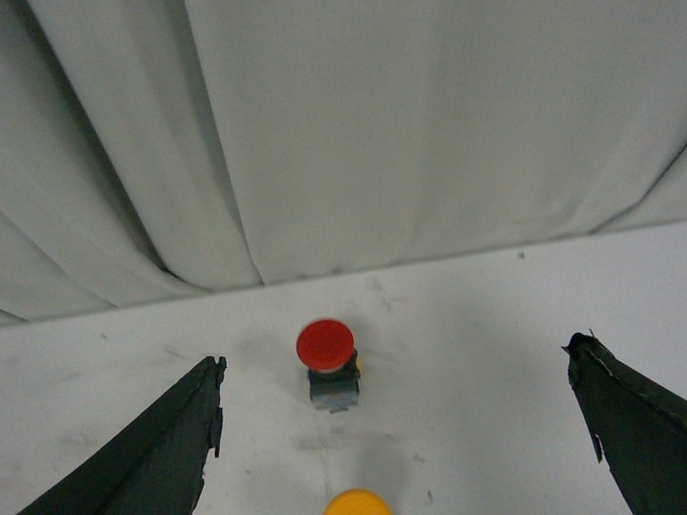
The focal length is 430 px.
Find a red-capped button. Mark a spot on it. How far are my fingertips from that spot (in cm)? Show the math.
Where the fingertips would meet: pixel (377, 358), depth ≈ 10.0 cm
Red-capped button: pixel (325, 343), depth ≈ 27.9 cm
Forward = object depth − fingertip depth = 27.9 − 10.0 = 17.9 cm
Right of the fingertips ≈ -2.0 cm
Down from the fingertips ≈ 3.1 cm
Straight-line distance = √(forward² + right² + down²) = √(17.9² + (-2.0)² + 3.1²) = 18.3 cm
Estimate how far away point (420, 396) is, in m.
0.327
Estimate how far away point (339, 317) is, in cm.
38.0
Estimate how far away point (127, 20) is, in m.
0.194
